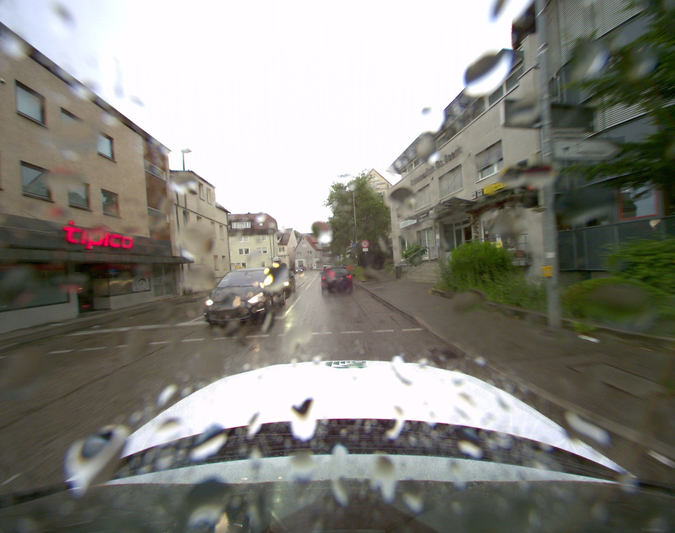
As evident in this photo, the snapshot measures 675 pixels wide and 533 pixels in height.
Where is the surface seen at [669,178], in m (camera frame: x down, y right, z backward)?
(-1.77, 6.81, -5.25)

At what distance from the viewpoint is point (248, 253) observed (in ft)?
192

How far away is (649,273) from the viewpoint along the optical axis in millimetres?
4854

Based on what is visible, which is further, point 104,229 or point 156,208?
point 156,208

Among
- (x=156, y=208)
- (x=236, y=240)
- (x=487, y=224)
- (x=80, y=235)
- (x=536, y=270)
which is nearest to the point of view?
(x=80, y=235)

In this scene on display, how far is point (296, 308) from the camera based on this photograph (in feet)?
31.1

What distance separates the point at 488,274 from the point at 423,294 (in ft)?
10.6

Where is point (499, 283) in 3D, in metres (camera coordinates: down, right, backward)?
(0.53, 4.57, -7.33)

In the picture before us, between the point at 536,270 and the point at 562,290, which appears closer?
the point at 562,290

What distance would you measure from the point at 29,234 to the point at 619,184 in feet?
52.2

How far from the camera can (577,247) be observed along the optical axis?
35.2 feet

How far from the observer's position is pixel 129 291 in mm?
12743

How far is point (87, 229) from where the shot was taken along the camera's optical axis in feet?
31.0

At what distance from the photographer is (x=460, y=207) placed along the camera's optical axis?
549 inches

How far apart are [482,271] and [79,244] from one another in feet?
47.1

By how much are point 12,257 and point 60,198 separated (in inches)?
147

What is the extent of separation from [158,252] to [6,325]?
6231 mm

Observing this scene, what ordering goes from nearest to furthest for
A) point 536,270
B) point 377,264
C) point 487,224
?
point 536,270 → point 487,224 → point 377,264

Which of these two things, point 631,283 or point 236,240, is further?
point 236,240

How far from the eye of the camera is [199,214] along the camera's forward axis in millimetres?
20249

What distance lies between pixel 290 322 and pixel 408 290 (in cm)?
657

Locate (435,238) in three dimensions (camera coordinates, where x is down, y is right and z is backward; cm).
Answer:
(-191, 666, -1809)

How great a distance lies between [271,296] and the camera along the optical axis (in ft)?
25.6
